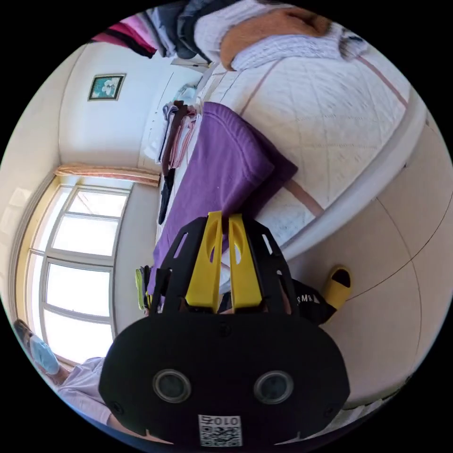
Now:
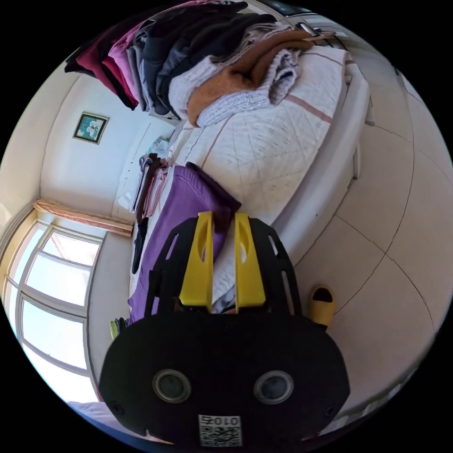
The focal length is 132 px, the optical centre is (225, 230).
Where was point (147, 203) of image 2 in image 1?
[173, 154]
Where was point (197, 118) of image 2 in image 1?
[232, 60]
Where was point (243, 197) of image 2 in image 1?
[302, 160]
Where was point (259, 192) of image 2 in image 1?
[322, 159]
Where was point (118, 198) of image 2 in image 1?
[144, 149]
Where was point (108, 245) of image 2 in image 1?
[135, 196]
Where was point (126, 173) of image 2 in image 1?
[151, 124]
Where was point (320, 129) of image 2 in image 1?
moved
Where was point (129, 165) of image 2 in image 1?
[153, 116]
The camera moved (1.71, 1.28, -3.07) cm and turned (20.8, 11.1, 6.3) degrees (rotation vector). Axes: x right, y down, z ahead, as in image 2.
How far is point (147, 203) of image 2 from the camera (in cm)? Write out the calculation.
In image 1: (173, 154)
Lens distortion: too large to triangulate
Depth: about 50.8 cm
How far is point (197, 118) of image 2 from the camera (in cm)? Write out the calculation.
In image 1: (232, 60)
Lens distortion: too large to triangulate
Depth: about 26.6 cm
